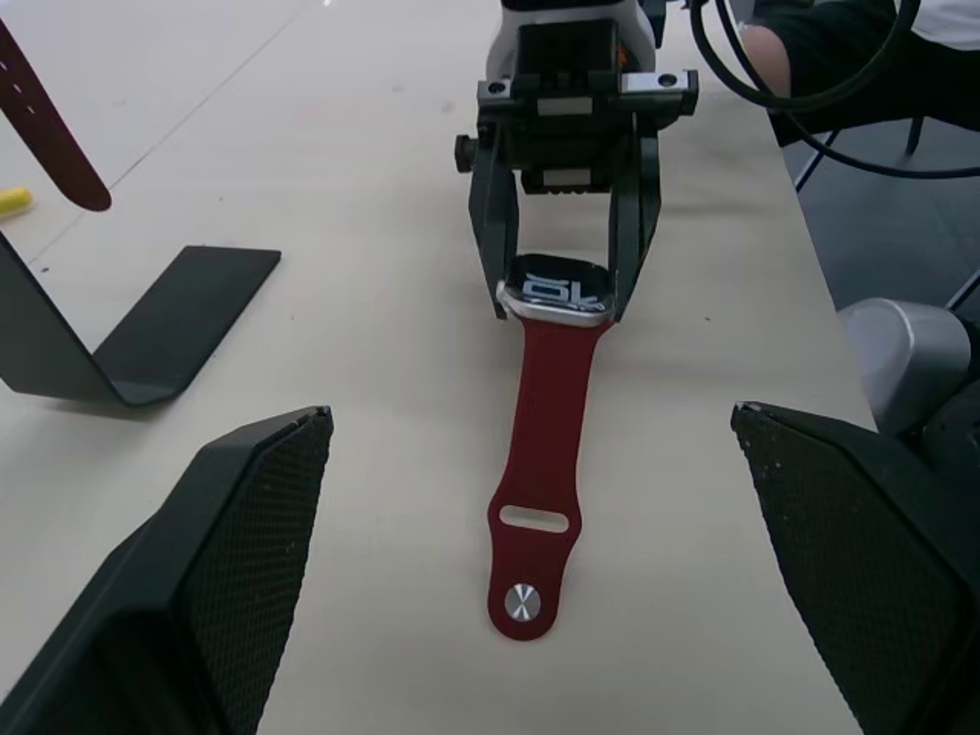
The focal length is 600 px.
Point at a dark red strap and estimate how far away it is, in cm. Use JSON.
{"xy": [539, 475], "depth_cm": 19.9}
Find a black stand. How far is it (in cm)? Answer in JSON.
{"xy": [164, 340], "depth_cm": 29.2}
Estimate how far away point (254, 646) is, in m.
0.07
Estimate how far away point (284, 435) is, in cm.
8.4
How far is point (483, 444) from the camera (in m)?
0.22
